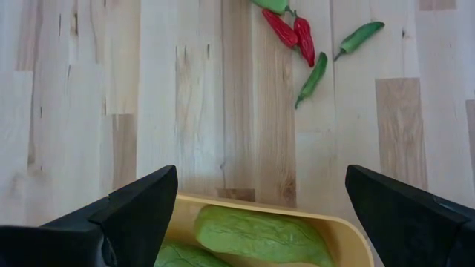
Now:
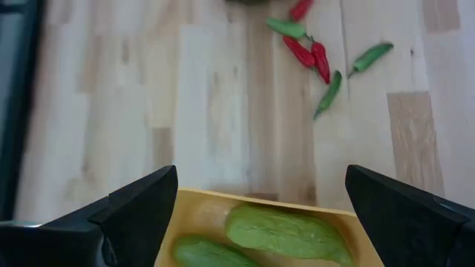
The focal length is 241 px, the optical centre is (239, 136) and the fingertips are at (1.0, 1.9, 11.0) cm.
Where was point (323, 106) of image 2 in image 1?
[305, 93]
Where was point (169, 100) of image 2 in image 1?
[130, 83]
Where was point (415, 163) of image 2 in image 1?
[400, 156]
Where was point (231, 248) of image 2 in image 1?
[202, 252]
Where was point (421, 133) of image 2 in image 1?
[408, 123]
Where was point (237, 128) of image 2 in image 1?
[210, 116]
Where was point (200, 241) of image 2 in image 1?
[166, 246]
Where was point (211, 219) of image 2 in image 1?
[178, 221]
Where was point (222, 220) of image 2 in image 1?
[190, 222]
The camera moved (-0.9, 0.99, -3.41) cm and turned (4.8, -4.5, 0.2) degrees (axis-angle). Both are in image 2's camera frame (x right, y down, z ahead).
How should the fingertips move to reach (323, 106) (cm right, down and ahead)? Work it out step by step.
In image 1: (305, 93)
Lens distortion: small
Without the rotation = (305, 93) rotated by (-4.8, 4.5, -0.2) degrees = (325, 113)
Shift in y = 113 − 106 = 7 px, too small to triangulate
Depth by eye ≈ 28.2 cm
Right of the camera = (x − centre x) × depth ÷ focal length = (323 − 239) × 28.2 ÷ 241 = 9.8 cm
Down from the camera = (y − centre y) × depth ÷ focal length = (106 − 136) × 28.2 ÷ 241 = -3.5 cm
From the fingertips = (right, down, depth) − fingertips = (9.8, -3.5, 28.2) − (1.0, 1.9, 11.0) = (8.8, -5.4, 17.2) cm
Is that point where the fingertips would close? no
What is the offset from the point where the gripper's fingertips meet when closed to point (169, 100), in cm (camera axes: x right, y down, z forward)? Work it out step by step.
In image 1: (130, 83)
Lens distortion: small
Without the rotation = (130, 83) rotated by (-4.8, 4.5, -0.2) degrees = (153, 105)
Shift in x = 153 − 169 = -16 px
Pixels from centre = 153 − 239 = -86 px
Depth = (focal length × move right − pixels from centre × move ahead) ÷ shift = (241 × (-0.9) − (-86) × (-3.41)) ÷ (-16) = (-216.9 − 293.26) ÷ (-16) = -510.16 ÷ (-16) = 31.9 cm
Right of the camera = (x − centre x) × depth ÷ focal length = (169 − 239) × 31.9 ÷ 241 = -9.3 cm
Down from the camera = (y − centre y) × depth ÷ focal length = (100 − 136) × 31.9 ÷ 241 = -4.8 cm
From the fingertips = (right, down, depth) − fingertips = (-9.3, -4.8, 31.9) − (1.0, 1.9, 11.0) = (-10.3, -6.7, 20.9) cm
Is that point where the fingertips would close? no
